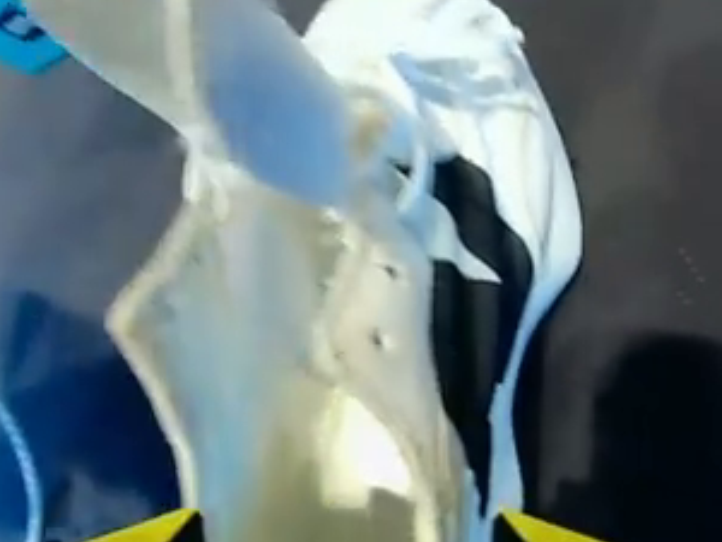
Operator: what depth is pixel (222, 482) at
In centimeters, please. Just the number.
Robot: 12.8
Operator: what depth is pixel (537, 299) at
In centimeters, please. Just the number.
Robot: 16.1
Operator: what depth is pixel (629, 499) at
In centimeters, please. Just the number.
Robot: 14.9
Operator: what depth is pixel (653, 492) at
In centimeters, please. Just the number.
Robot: 14.6
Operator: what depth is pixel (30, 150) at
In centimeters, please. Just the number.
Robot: 43.3
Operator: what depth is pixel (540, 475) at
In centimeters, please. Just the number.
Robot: 16.6
